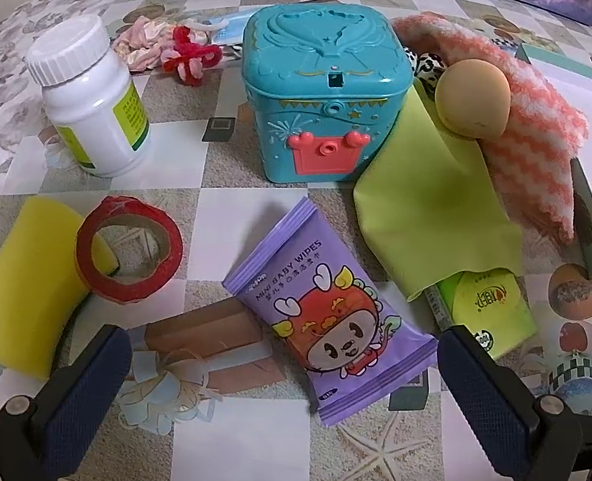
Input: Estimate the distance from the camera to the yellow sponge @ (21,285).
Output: Estimated at 15.0 cm.
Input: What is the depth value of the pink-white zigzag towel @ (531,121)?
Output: Estimated at 17.9 cm.
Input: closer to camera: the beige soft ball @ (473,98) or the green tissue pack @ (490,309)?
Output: Going with the green tissue pack.
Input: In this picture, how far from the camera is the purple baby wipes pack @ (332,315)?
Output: Roughly 15.2 cm.
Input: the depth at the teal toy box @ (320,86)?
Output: It's about 14.5 cm away.
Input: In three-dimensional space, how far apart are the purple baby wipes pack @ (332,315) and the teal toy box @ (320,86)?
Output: Estimated: 9.8 cm.
